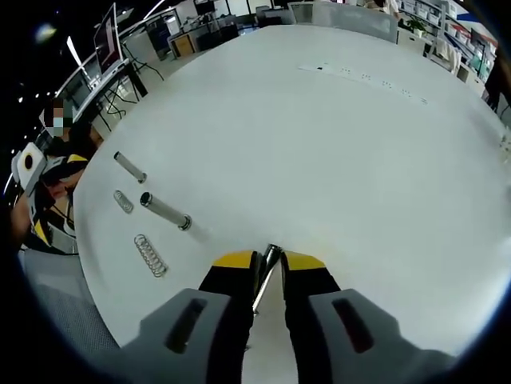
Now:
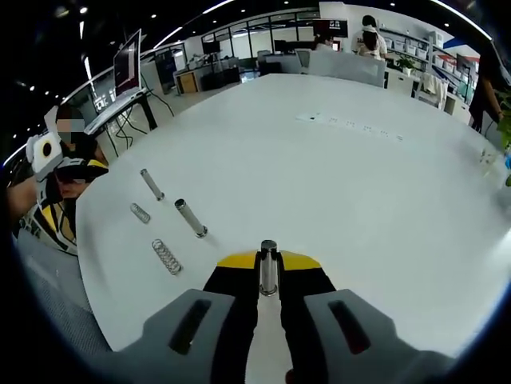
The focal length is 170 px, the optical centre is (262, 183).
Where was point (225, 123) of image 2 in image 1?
[216, 79]
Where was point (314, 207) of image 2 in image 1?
[326, 186]
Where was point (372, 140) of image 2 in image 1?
[392, 98]
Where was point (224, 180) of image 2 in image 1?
[211, 150]
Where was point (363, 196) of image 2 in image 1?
[388, 171]
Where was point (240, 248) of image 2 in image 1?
[229, 245]
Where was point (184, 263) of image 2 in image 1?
[168, 263]
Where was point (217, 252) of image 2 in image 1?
[206, 249]
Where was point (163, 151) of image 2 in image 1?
[148, 122]
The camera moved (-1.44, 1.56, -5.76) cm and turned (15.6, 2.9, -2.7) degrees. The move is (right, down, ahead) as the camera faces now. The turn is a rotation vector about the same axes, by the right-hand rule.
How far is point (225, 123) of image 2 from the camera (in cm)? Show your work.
Match in image 1: (216, 79)
Lens distortion: too large to triangulate
Depth by eye ≈ 44.2 cm
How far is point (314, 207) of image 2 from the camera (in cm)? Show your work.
Match in image 1: (326, 186)
Lens distortion: small
With the camera's turn undone = (326, 186) rotated by (-15.6, -2.9, 2.7) degrees = (318, 236)
Parallax in y = 236 - 207 = 29 px
Pixels from centre = 236 - 183 = 53 px
Depth = (focal length * move down - pixels from centre * move ahead) / parallax = (170 * 1.56 - 53 * (-5.76)) / 29 = (265.2 - (-305.28)) / 29 = 570.48 / 29 = 19.7 cm
